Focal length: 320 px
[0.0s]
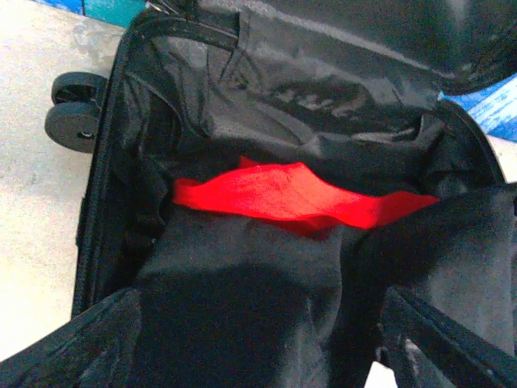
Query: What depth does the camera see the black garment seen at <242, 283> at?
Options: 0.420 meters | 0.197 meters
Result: 0.197 meters
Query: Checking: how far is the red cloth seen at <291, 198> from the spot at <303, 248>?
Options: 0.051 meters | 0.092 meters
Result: 0.051 meters
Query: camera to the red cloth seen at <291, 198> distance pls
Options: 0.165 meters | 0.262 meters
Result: 0.262 meters
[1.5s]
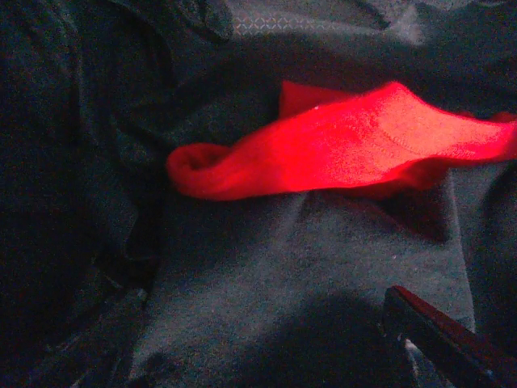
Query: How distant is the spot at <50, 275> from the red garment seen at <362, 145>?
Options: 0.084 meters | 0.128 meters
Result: 0.128 meters
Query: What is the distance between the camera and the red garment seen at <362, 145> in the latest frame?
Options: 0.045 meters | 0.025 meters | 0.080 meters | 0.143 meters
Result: 0.143 meters
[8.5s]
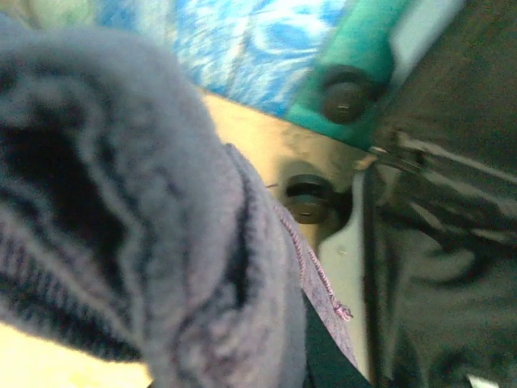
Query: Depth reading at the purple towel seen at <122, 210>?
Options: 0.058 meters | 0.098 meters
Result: 0.058 meters
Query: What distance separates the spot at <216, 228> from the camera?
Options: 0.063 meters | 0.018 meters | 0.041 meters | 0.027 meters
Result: 0.063 meters
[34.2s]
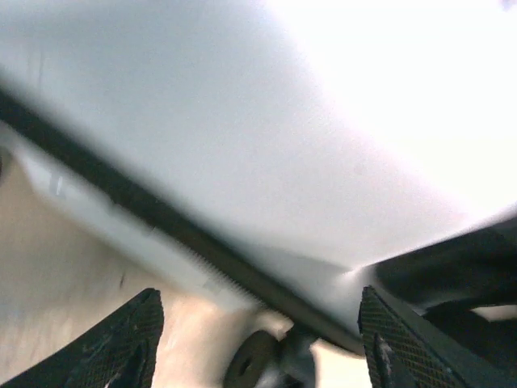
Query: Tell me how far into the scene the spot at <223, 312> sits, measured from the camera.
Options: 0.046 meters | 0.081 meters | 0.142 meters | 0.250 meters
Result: 0.250 meters
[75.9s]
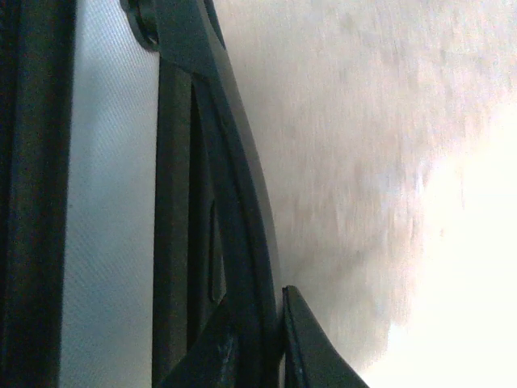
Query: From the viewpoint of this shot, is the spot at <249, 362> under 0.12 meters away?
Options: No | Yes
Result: Yes
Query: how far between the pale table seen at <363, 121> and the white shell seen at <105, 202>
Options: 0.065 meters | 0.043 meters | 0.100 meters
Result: 0.100 meters
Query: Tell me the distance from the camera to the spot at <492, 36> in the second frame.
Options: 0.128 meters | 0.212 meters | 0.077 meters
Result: 0.212 meters
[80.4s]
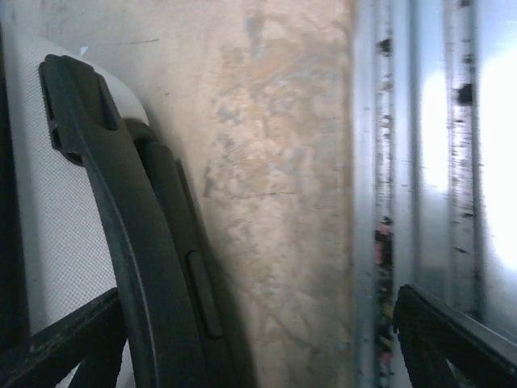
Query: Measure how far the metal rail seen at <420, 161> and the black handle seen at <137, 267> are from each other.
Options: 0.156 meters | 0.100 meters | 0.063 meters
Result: 0.100 meters
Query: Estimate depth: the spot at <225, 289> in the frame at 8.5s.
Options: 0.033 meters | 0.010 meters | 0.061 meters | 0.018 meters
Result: 0.061 meters
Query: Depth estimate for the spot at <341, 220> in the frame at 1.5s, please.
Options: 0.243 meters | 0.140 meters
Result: 0.140 meters
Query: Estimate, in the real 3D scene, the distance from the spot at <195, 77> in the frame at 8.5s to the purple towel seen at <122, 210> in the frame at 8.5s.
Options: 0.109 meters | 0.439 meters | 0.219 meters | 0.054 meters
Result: 0.439 meters
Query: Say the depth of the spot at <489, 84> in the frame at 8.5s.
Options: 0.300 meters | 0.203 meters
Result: 0.300 meters
